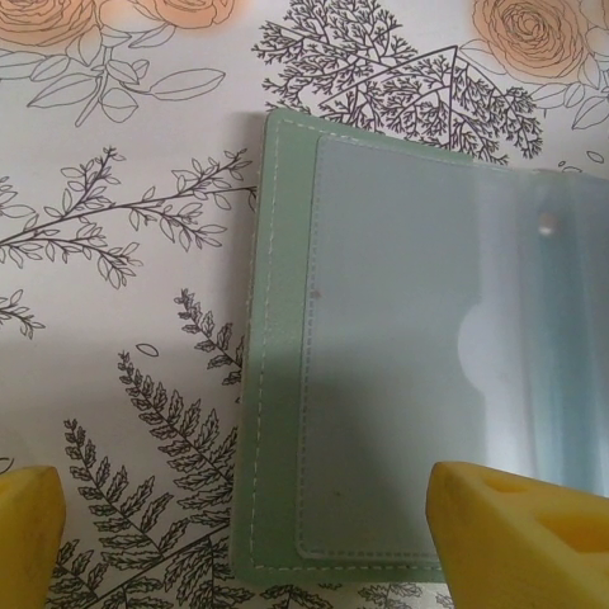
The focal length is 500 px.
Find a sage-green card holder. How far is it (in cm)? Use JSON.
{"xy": [395, 246], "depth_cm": 12.1}
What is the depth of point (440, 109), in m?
0.139
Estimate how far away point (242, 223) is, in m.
0.122
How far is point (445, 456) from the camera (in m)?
0.113
